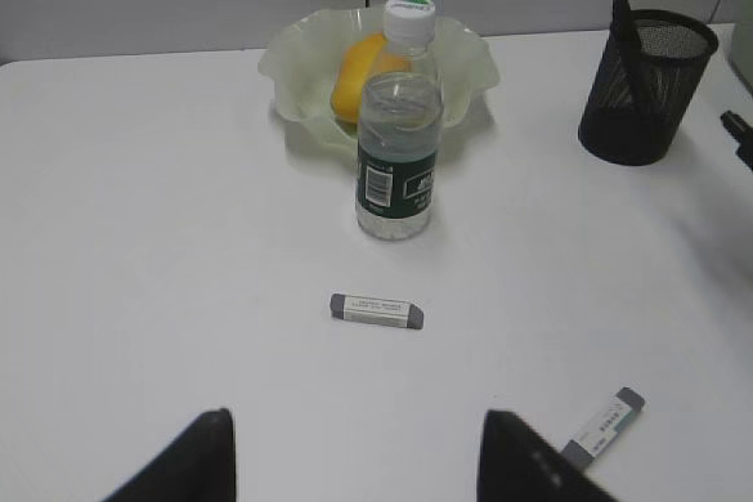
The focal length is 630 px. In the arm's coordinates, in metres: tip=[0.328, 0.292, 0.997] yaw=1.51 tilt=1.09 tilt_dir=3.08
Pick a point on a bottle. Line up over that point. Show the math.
Bottle: pixel (399, 116)
Where the gripper would land: below the image
Error right in the image ≈ 0.034 m
Error up in the image ≈ 0.304 m
Image right, in the arm's axes = (cos(yaw), sin(yaw)) = (cos(1.51), sin(1.51)) = (0.061, 0.998)
Image up, in the arm's axes = (-sin(yaw), cos(yaw)) = (-0.998, 0.061)
Move = error right * image right + error up * image up = 0.034 * (0.061, 0.998) + 0.304 * (-0.998, 0.061) = (-0.301, 0.052) m
New position = tip + move = (0.328, 0.292) + (-0.301, 0.052) = (0.027, 0.344) m
Distance to move = sqrt((-0.301)^2 + 0.052^2) = 0.305 m
Lined up before moving (within 0.02 m)? 0.305 >= 0.02, so no
